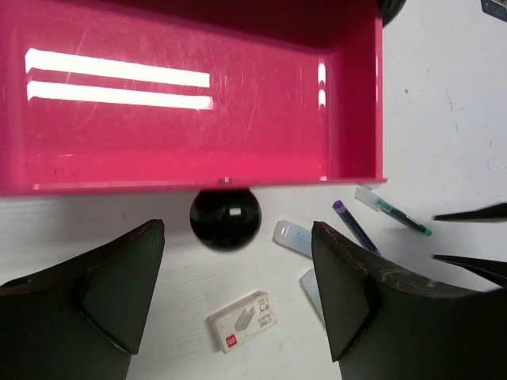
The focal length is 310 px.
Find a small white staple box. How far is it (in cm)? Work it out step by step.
Pixel: (245, 318)
Opposite edges: (214, 336), (270, 306)
Apparent span = √((270 − 214)² + (336 − 306)²) = 64 px
Real span ≈ 5.4 cm
Depth = focal length × real span ÷ apparent span = 310 × 5.4 ÷ 64 = 26.2 cm
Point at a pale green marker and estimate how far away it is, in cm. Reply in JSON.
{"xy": [365, 195], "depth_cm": 36.9}
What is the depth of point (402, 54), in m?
0.444
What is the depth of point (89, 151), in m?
0.128
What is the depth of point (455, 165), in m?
0.478
